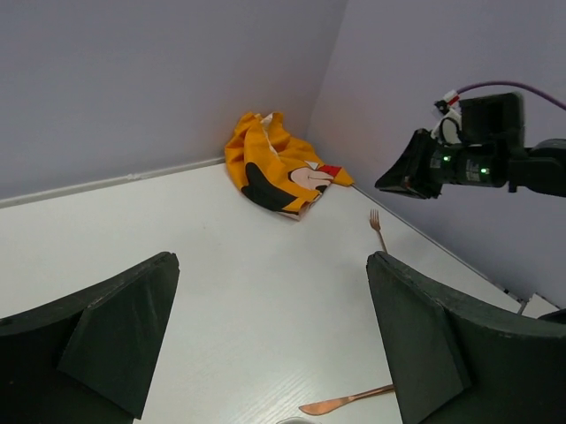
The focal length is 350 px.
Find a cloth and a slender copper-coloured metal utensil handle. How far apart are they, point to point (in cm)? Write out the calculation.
Cloth: pixel (276, 168), depth ~ 85.5 cm
Slender copper-coloured metal utensil handle: pixel (325, 406), depth ~ 44.8 cm
Gap across the image ~ 37.6 cm
Depth gap = 85.5 - 44.8 = 40.7 cm
Total distance = sqrt(gap across the image**2 + depth gap**2) = sqrt(37.6**2 + 40.7**2) = 55.4 cm
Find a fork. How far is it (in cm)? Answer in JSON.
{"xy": [374, 214], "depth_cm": 85.3}
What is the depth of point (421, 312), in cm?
9.1
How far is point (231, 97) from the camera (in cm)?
82.2
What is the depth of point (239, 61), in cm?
77.5
